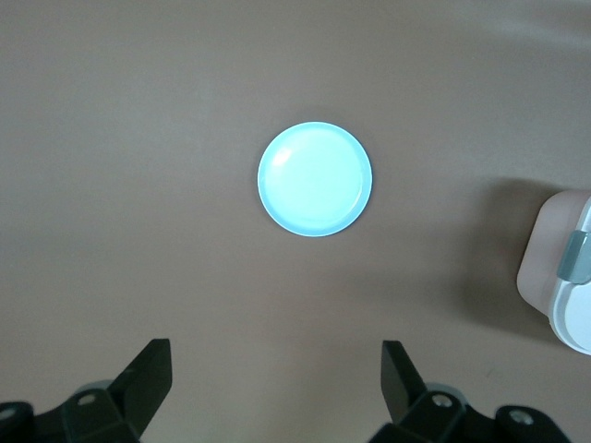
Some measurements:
object width the light blue plate @ [315, 170] (centimetres):
18.6
depth to the light blue plate @ [315, 170] (centimetres):
59.2
